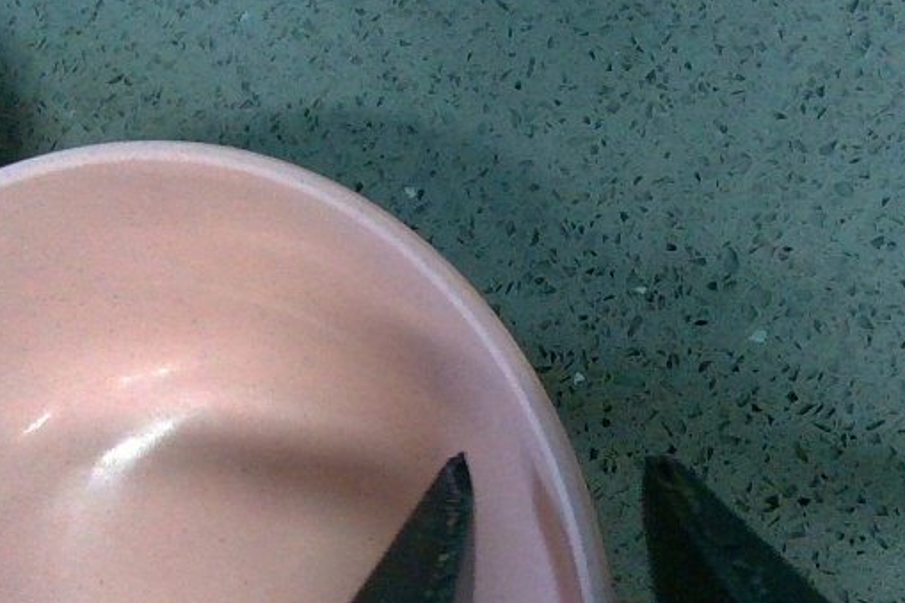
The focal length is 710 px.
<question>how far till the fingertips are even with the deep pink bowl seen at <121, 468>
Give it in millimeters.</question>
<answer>About 31 mm</answer>
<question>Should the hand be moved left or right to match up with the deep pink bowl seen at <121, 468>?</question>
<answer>Left</answer>
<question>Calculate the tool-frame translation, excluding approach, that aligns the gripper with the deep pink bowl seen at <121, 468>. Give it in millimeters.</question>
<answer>79 mm to the left; 28 mm down</answer>
